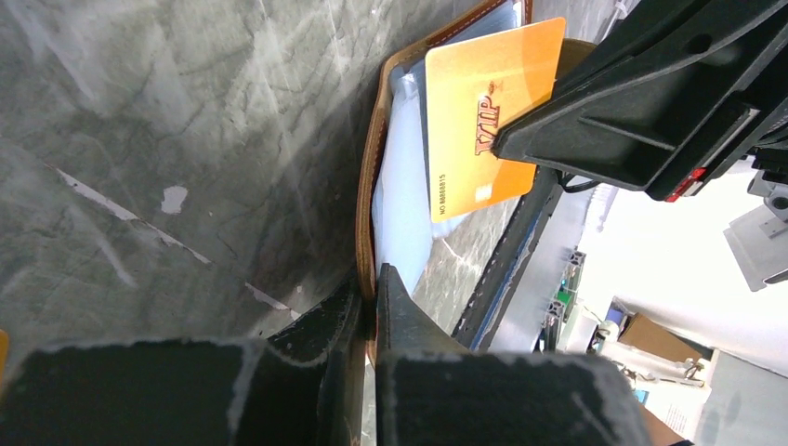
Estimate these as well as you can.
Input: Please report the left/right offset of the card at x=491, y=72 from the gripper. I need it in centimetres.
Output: To be in line with the card at x=491, y=72, the fingertips should slide 4.1 centimetres right.
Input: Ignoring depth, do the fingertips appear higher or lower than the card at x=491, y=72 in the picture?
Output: The fingertips are lower in the picture.
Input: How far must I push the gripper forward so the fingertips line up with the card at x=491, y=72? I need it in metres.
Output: The fingertips would come level with the card at x=491, y=72 after a forward move of 0.055 metres.
